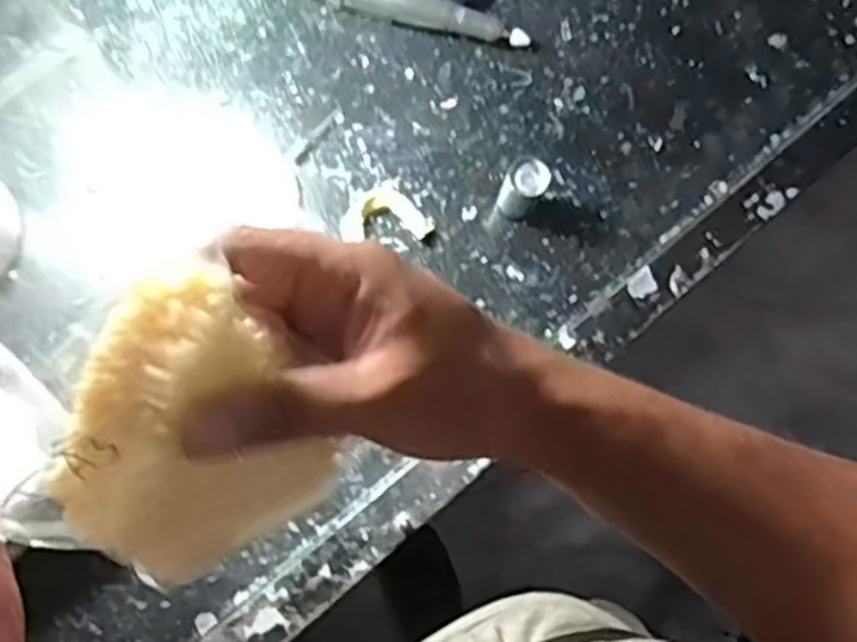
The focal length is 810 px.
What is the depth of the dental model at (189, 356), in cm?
26.9
